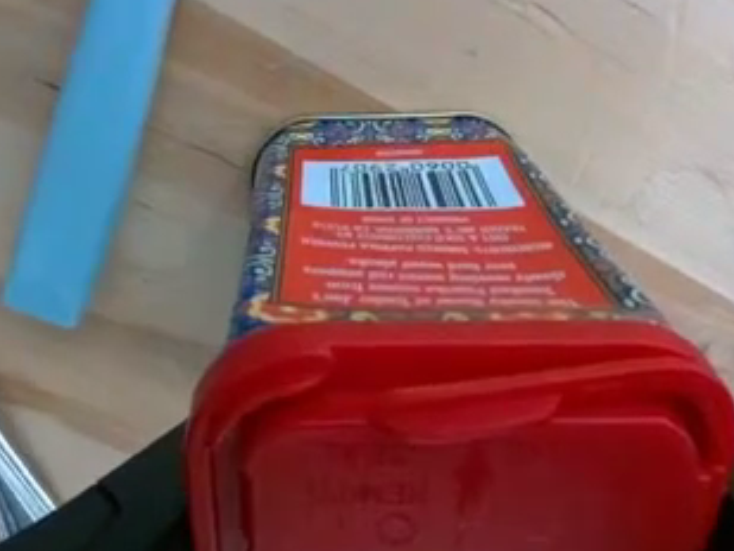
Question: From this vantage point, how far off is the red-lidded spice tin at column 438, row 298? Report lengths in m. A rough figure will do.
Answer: 0.07 m

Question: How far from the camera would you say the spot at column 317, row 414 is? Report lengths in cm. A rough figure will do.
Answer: 6 cm

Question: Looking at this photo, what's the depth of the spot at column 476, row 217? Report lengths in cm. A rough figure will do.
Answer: 9 cm

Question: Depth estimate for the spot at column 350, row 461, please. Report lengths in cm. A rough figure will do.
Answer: 6 cm

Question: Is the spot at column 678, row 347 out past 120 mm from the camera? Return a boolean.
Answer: False

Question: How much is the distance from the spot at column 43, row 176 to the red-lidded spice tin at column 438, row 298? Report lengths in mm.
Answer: 86 mm

